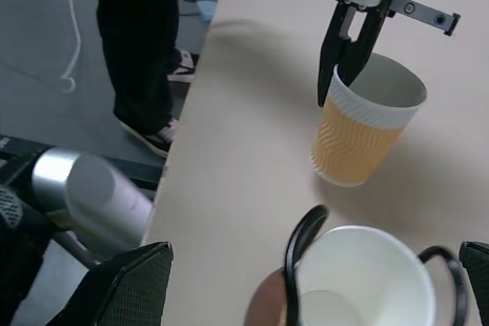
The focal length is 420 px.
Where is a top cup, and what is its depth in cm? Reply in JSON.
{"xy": [367, 114], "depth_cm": 28.3}
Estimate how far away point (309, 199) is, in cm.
35.7
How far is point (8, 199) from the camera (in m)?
0.386
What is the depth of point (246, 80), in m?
0.410
